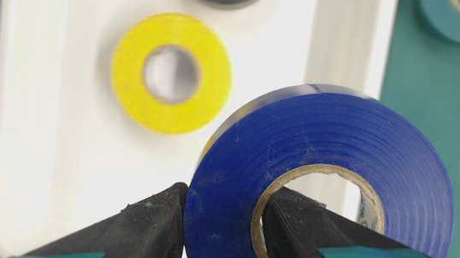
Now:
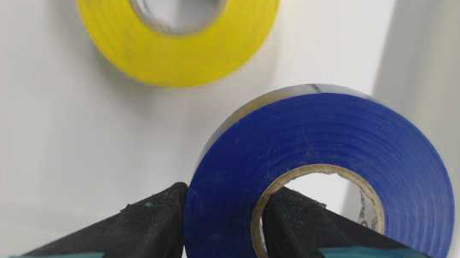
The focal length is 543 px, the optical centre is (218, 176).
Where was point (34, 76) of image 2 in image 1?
[87, 131]
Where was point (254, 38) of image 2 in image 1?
[218, 103]
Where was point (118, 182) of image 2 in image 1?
[141, 194]
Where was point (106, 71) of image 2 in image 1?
[131, 126]
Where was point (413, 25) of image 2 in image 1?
hidden
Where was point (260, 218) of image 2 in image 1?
moved
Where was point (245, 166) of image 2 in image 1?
moved
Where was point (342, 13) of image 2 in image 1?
[273, 83]
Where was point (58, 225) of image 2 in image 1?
hidden
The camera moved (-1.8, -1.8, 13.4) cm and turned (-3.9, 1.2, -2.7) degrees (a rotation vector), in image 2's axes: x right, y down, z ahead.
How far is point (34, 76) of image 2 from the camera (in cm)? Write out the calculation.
In image 1: (87, 131)
Lens distortion: small
Without the rotation = (87, 131) rotated by (3.9, -1.2, 2.7) degrees = (77, 87)
Disparity in x = 77 − 34 = 43 px
Pixels from centre = 77 − 218 = -141 px
Depth = (focal length × move right − pixels from centre × move ahead) / disparity = (543 × (-1.8) − (-141) × 13.4) / 43 = (-977.4 − (-1889.4)) / 43 = 912 / 43 = 21.2 cm
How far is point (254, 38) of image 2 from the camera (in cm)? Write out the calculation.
In image 1: (218, 103)
Lens distortion: small
Without the rotation = (218, 103) rotated by (3.9, -1.2, 2.7) degrees = (211, 65)
Disparity in x = 211 − 254 = -43 px
Pixels from centre = 211 − 218 = -7 px
Depth = (focal length × move right − pixels from centre × move ahead) / disparity = (543 × (-1.8) − (-7) × 13.4) / (-43) = (-977.4 − (-93.8)) / (-43) = -883.6 / (-43) = 20.5 cm
